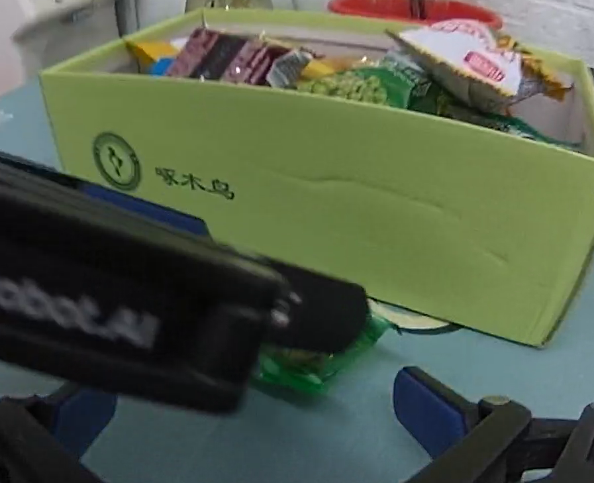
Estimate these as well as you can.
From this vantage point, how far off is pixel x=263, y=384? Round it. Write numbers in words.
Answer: eighteen centimetres
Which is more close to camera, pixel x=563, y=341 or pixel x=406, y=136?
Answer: pixel x=406, y=136
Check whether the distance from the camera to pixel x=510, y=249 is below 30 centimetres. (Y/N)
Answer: Y
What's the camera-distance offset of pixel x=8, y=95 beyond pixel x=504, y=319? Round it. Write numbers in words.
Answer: twenty-nine centimetres
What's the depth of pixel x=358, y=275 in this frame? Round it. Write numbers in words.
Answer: twenty-one centimetres
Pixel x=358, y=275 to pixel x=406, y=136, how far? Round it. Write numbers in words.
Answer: seven centimetres
